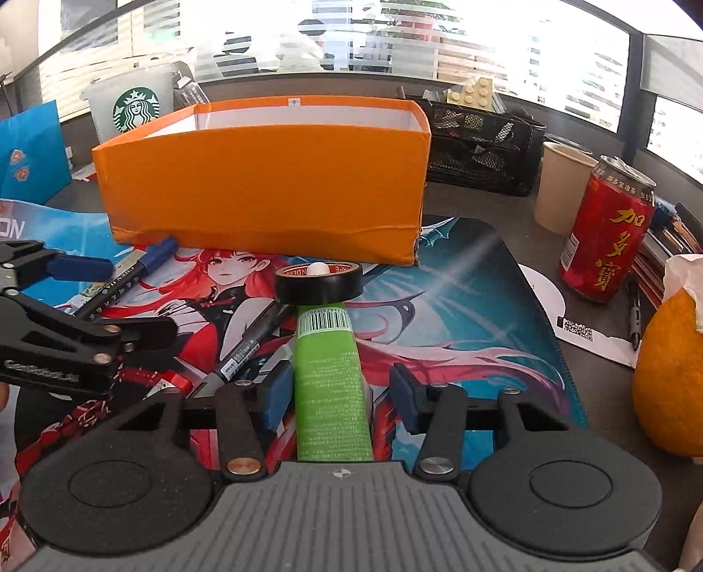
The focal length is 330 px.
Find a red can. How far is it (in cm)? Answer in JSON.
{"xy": [606, 233], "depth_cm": 18.2}
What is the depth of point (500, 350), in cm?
18.2
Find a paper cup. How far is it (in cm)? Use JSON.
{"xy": [563, 189], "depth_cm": 28.1}
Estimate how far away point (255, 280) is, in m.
0.233
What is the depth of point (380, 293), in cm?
22.4
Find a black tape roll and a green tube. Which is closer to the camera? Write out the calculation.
Black tape roll: at (318, 282), depth ≈ 17.7 cm
Green tube: at (329, 387), depth ≈ 12.7 cm
Comparison: 12.7 < 17.7
Answer: green tube
